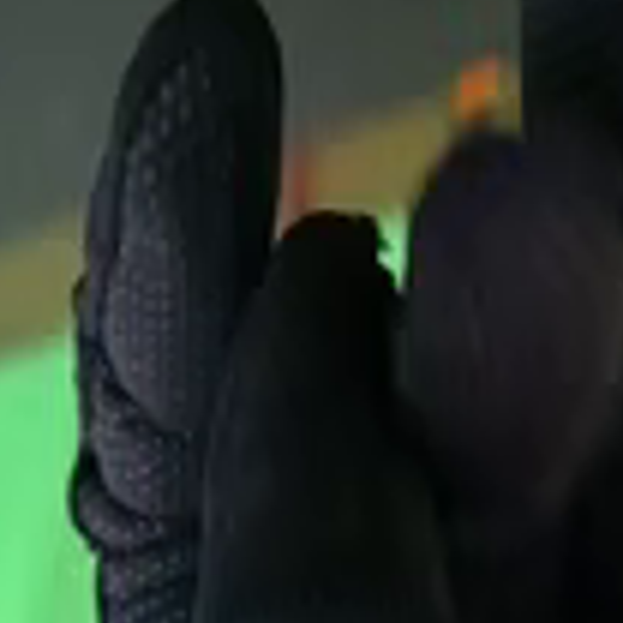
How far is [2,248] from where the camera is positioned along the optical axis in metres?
0.296

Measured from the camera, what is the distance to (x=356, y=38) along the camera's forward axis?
25.7 cm

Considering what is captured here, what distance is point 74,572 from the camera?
1198 mm

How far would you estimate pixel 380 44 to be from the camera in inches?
10.41

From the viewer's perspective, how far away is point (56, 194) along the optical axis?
0.908 feet

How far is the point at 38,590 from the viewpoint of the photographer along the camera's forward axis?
1.200 meters

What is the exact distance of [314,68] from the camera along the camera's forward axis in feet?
0.871

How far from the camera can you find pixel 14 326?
1.216 ft
